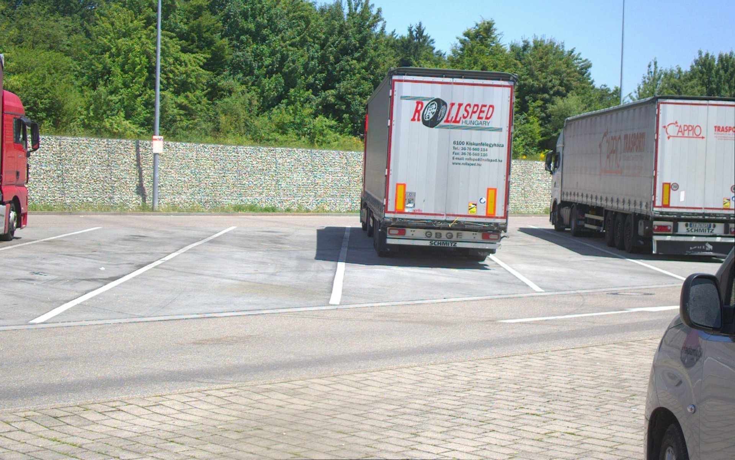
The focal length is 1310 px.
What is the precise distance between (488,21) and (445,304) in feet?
170

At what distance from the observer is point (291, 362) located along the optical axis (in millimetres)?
11888

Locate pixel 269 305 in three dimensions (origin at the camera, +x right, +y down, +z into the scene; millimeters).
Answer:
(-1353, 1132, 18616)

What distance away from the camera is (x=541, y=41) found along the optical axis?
241 feet

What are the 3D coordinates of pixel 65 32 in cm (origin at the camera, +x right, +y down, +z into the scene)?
(-1180, -752, 5159)

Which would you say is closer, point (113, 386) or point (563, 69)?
point (113, 386)

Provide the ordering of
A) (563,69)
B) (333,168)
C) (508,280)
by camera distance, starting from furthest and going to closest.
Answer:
(563,69), (333,168), (508,280)

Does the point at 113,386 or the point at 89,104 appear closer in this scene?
the point at 113,386

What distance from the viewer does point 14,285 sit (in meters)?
19.8

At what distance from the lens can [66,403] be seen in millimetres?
9278

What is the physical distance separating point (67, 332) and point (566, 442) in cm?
818

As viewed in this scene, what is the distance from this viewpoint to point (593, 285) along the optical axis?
78.9ft

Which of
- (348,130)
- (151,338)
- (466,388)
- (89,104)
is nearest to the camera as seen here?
(466,388)

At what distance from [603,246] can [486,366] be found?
87.8 ft

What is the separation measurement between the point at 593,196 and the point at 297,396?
1312 inches

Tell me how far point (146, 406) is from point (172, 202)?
41.0 meters

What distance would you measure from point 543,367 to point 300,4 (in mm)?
49728

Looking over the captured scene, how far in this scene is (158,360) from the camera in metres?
12.1

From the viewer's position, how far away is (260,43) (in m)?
56.9

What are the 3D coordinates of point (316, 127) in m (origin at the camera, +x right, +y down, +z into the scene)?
(-2.16, -4.30, 58.18)

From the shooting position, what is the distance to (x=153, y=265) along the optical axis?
79.7 ft

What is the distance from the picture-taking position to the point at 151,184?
48.4 m

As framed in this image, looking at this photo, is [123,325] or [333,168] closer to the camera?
[123,325]
